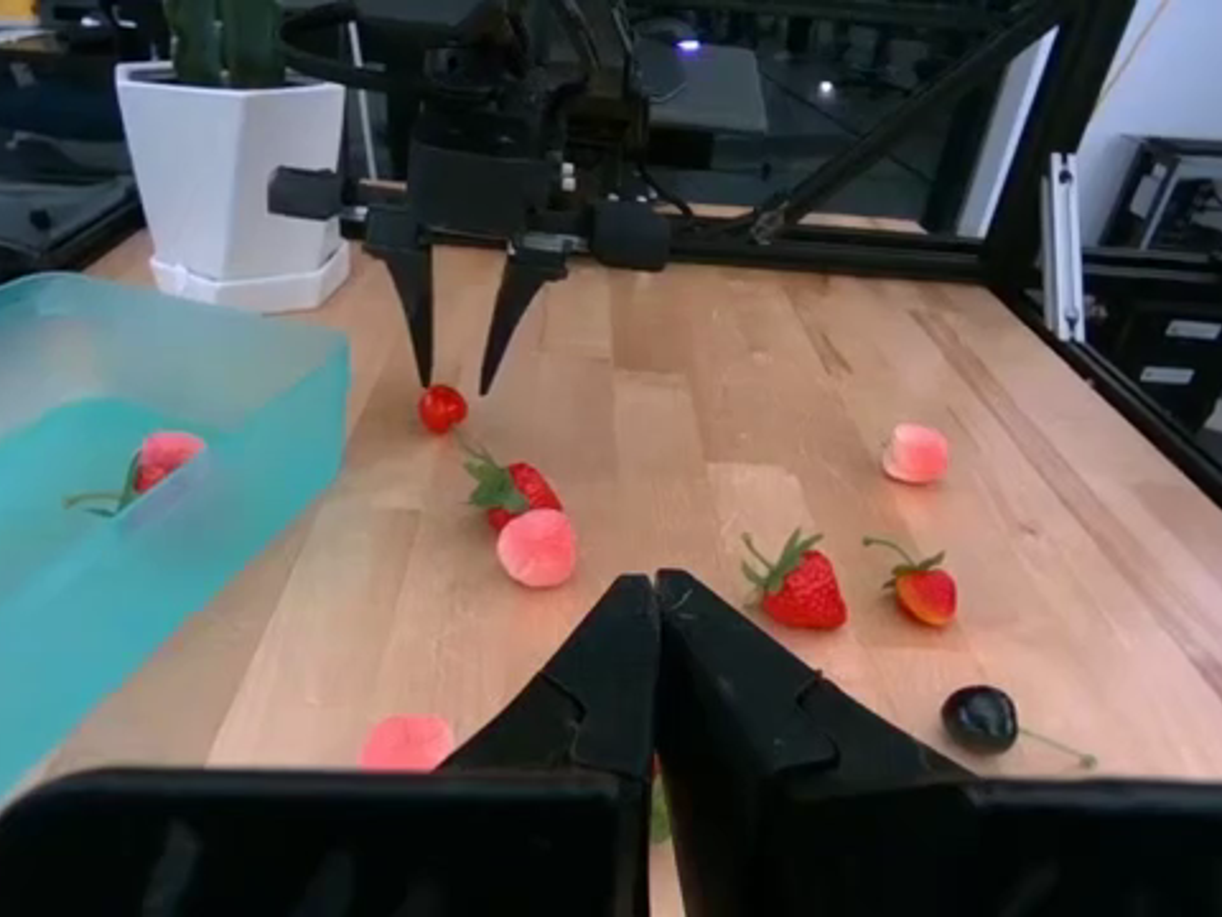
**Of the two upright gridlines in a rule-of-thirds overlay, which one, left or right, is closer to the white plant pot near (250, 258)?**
left

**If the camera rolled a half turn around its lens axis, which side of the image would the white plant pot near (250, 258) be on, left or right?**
right

